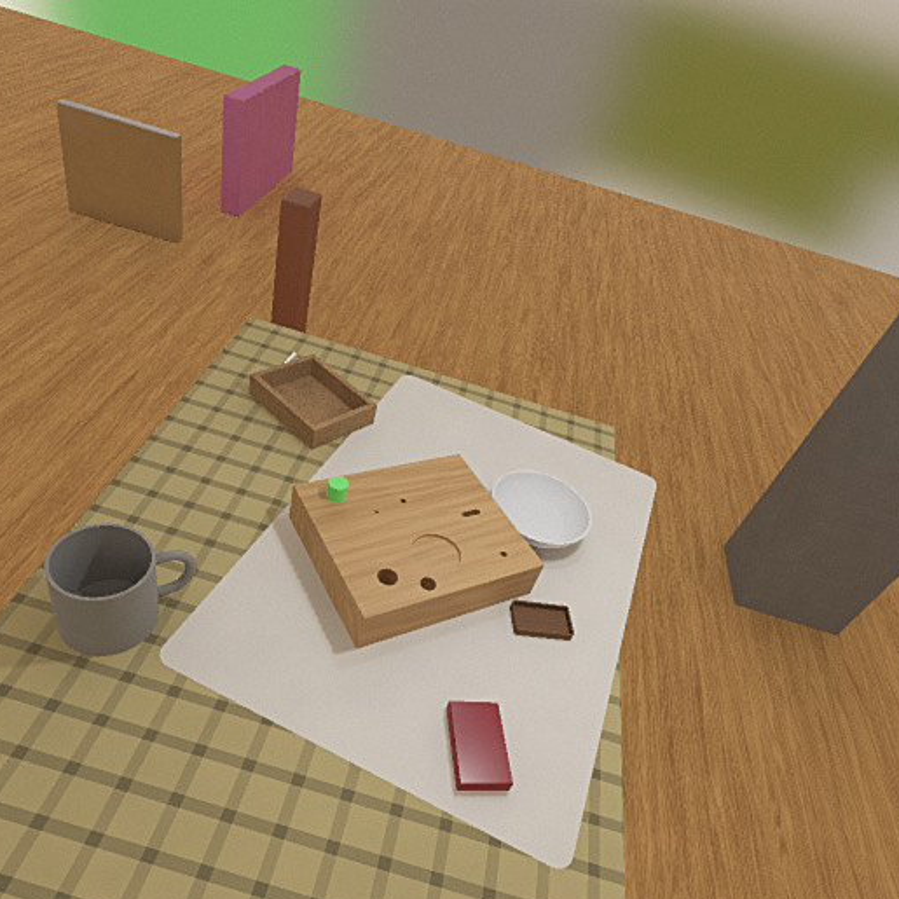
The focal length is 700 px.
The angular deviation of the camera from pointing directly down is 52 deg.
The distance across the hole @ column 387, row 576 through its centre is 2.1 centimetres.
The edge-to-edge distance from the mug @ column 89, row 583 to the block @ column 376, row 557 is 12.4 centimetres.
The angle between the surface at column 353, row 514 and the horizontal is 0 deg.
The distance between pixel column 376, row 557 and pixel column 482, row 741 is 20.3 centimetres.
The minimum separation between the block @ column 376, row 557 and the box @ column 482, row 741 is 8.8 centimetres.
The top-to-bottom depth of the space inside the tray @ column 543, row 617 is 0.8 centimetres.
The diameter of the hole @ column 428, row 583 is 1.7 centimetres.
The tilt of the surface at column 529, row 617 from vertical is 89 deg.
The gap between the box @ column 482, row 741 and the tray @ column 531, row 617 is 9.6 centimetres.
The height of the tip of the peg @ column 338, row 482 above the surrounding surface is 2.0 centimetres.
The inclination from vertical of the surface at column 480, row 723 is 90 deg.
